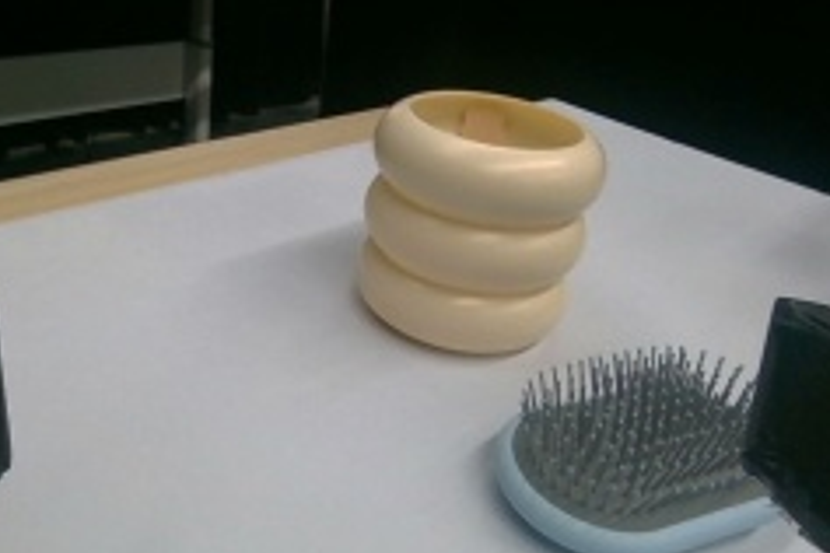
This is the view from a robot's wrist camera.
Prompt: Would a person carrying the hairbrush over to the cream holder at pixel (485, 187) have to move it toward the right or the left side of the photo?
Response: Left

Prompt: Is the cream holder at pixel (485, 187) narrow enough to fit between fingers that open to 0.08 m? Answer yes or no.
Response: No

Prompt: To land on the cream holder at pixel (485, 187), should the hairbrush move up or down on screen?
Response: Up

